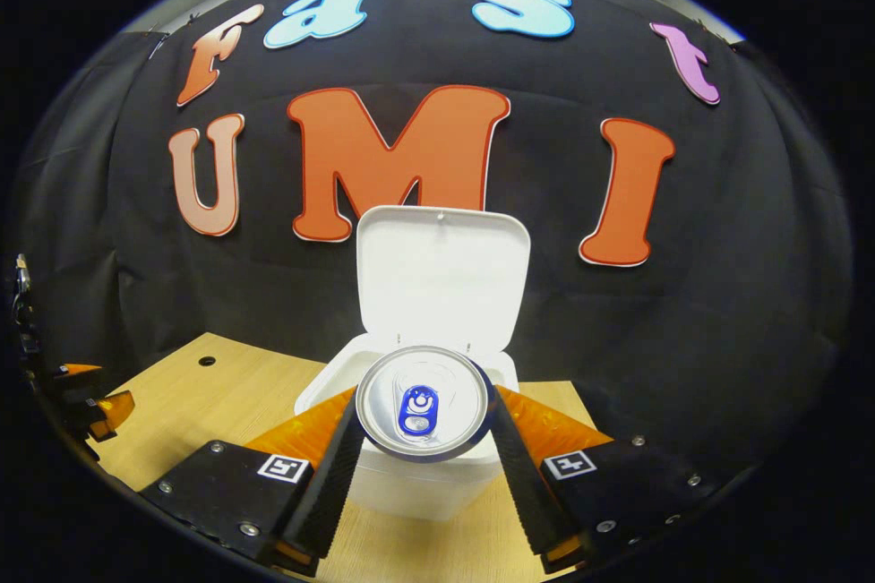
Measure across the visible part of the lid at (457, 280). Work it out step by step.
True size ≈ 18.6 cm
Opposite edges: (357, 268), (522, 288)
Size in pixels = √((522 − 357)² + (288 − 268)²) = 166 px
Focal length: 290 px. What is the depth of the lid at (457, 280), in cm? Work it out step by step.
Depth = focal length × true size ÷ size in pixels = 290 × 18.6 ÷ 166 = 32.5 cm
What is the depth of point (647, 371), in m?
0.45
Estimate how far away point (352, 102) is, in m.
0.36
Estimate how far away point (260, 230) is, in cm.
49.1
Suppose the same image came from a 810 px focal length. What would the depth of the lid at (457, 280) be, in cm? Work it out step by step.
Depth = focal length × true size ÷ size in pixels = 810 × 18.6 ÷ 166 = 90.8 cm
